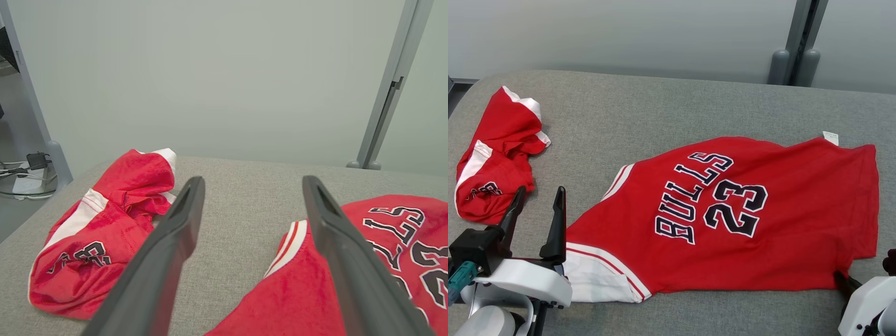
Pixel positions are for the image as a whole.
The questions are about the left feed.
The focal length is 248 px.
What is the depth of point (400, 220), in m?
0.279
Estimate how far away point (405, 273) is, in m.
0.255
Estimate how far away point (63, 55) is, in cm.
62.3
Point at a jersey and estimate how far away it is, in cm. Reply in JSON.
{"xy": [440, 265], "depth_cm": 25.9}
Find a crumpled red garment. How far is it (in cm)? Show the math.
Pixel: (104, 235)
Opposite edges: (45, 310), (158, 150)
Size in pixels = √((158 − 45)² + (310 − 150)²) = 196 px
Actual size ≈ 19.6 cm
Depth = focal length × actual size ÷ size in pixels = 248 × 19.6 ÷ 196 = 24.8 cm
